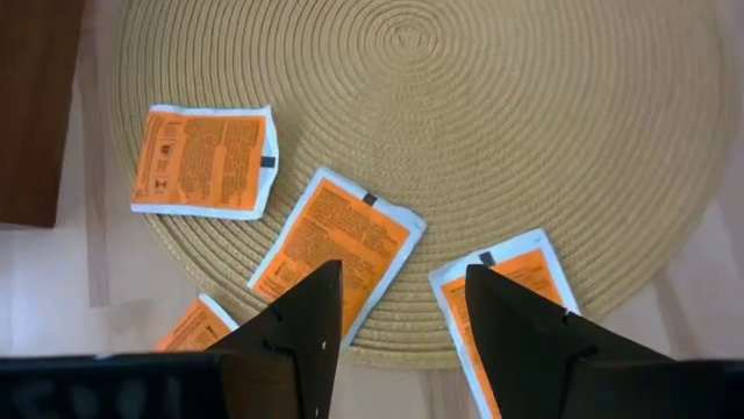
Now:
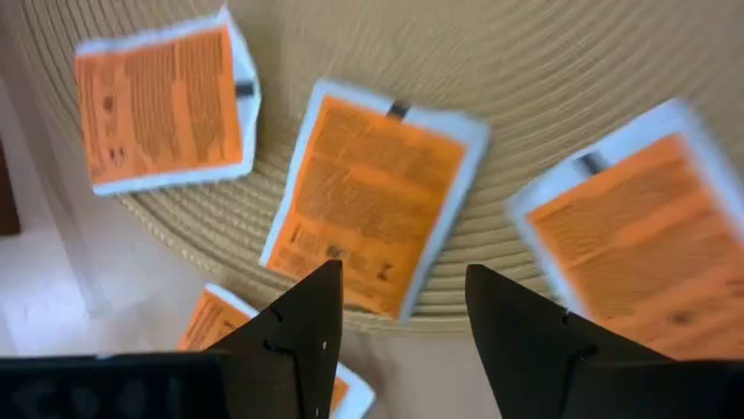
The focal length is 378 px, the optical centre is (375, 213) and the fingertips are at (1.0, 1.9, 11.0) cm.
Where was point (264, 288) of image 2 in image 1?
[244, 306]
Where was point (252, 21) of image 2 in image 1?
[284, 118]
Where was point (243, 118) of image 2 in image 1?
[262, 180]
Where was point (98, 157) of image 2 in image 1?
[145, 184]
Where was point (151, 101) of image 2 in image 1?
[198, 155]
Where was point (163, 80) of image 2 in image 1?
[210, 142]
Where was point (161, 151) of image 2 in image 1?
[194, 190]
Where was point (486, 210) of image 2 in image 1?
[415, 277]
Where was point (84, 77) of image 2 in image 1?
[152, 126]
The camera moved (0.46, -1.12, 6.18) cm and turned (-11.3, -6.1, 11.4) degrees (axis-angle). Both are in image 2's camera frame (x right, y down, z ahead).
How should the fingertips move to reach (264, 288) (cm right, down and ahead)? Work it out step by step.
In image 1: (244, 306)
Lens distortion: small
With the camera's turn undone = (244, 306) rotated by (11.3, 6.1, -11.4) degrees = (303, 247)
Parallax in y = 247 - 288 = -41 px
Pixels from centre = 247 - 213 = 34 px
Depth = (focal length * move down - pixels from centre * move ahead) / parallax = (378 * (-1.12) - 34 * 6.18) / (-41) = (-423.36 - 210.12) / (-41) = -633.48 / (-41) = 15.5 cm
Right of the camera = (x - centre x) * depth / focal length = (264 - 375) * 15.5 / 378 = -4.6 cm
Down from the camera = (y - centre y) * depth / focal length = (288 - 213) * 15.5 / 378 = 3.1 cm
From the fingertips = (right, down, depth) - fingertips = (-4.6, 3.1, 15.5) - (1.0, 1.9, 11.0) = (-5.6, 1.2, 4.5) cm
Would closing now pinch that exact spot? no
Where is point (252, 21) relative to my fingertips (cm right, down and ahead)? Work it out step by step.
In image 1: (284, 118)
Lens distortion: small
With the camera's turn undone = (284, 118) rotated by (11.3, 6.1, -11.4) degrees = (296, 55)
Parallax in x = 296 - 252 = 44 px
Pixels from centre = 296 - 375 = -79 px
Depth = (focal length * move right - pixels from centre * move ahead) / parallax = (378 * 0.46 - (-79) * 6.18) / 44 = (173.88 - (-488.22)) / 44 = 662.1 / 44 = 15.0 cm
Right of the camera = (x - centre x) * depth / focal length = (252 - 375) * 15.0 / 378 = -4.9 cm
Down from the camera = (y - centre y) * depth / focal length = (21 - 213) * 15.0 / 378 = -7.6 cm
From the fingertips = (right, down, depth) - fingertips = (-4.9, -7.6, 15.0) - (1.0, 1.9, 11.0) = (-5.9, -9.5, 4.0) cm
Would closing now pinch that exact spot? no
